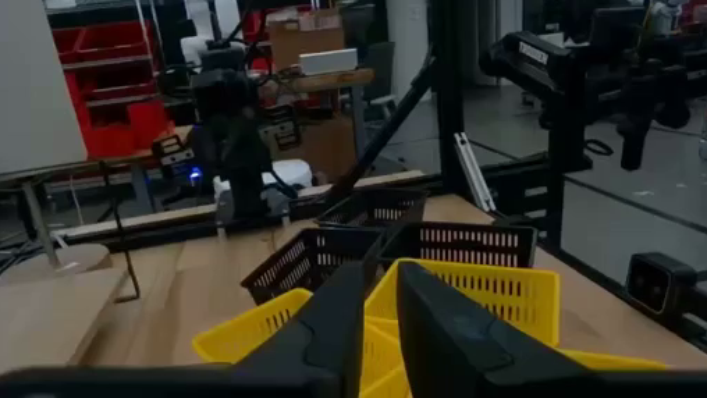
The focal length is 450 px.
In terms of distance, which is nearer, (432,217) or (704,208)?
(432,217)

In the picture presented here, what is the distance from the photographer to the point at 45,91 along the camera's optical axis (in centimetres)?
56.6

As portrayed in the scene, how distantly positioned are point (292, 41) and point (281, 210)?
6.482 ft

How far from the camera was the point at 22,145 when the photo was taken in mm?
540

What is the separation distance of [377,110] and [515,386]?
3.81 meters

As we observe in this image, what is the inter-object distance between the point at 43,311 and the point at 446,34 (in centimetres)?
66.8

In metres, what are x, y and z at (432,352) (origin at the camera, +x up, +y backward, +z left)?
(-0.027, -0.079, -0.014)

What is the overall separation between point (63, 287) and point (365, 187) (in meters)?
0.49

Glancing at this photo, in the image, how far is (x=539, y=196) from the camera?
0.83 m

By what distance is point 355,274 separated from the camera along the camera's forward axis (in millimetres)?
95

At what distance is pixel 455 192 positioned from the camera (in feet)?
2.66

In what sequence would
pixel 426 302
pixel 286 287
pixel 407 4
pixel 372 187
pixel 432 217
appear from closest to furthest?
pixel 426 302 → pixel 286 287 → pixel 432 217 → pixel 372 187 → pixel 407 4

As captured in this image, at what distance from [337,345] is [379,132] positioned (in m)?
0.74

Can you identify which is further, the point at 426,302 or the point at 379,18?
the point at 379,18

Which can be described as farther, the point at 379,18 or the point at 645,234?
the point at 379,18

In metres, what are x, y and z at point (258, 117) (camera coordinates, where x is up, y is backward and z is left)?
(0.105, -0.582, 0.123)

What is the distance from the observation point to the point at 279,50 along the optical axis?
2510 mm

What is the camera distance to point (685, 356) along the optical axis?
0.37 metres

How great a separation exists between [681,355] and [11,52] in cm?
76.5

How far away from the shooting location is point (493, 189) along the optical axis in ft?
2.61

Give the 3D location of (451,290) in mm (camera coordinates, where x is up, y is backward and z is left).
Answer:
(-18, -87, -19)

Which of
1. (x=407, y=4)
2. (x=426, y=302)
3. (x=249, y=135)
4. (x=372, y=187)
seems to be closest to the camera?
(x=426, y=302)

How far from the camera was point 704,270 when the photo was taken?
1.90 meters
